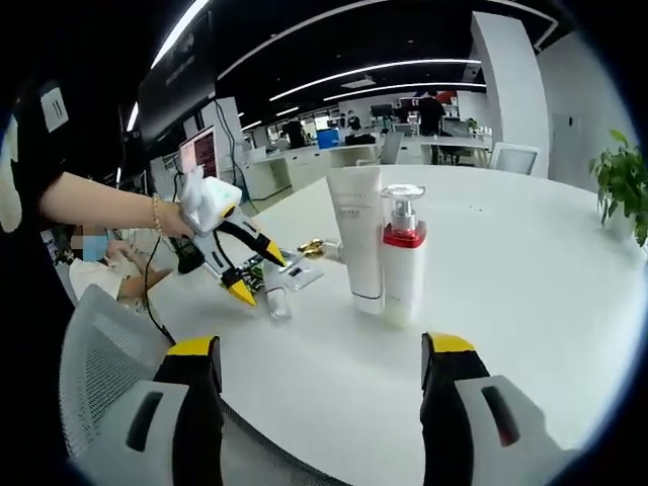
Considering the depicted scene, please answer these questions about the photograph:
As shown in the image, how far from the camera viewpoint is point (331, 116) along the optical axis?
509.8cm

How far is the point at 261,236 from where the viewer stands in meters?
0.338

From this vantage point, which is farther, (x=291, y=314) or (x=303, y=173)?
(x=303, y=173)

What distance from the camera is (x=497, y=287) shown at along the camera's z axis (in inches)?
9.38

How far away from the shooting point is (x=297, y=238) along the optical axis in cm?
52.3

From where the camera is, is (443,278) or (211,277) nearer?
(443,278)

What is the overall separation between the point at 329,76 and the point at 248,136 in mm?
2657

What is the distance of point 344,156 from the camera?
2741 mm

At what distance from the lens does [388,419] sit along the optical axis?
145 millimetres

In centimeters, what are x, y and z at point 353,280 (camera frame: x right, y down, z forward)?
(4.1, 4.6, 25.9)

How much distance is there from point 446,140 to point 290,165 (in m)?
2.255

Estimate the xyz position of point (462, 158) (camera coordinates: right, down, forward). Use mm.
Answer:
(2186, -1319, 2593)

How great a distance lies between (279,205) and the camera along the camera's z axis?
811mm

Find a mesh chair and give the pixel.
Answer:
[91,375]

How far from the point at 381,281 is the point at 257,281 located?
244 millimetres

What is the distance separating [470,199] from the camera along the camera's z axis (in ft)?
1.686

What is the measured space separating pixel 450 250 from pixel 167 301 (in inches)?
23.91

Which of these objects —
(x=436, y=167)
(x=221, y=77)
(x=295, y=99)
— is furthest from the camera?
(x=295, y=99)

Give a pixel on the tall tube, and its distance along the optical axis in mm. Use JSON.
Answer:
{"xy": [356, 238], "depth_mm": 225}
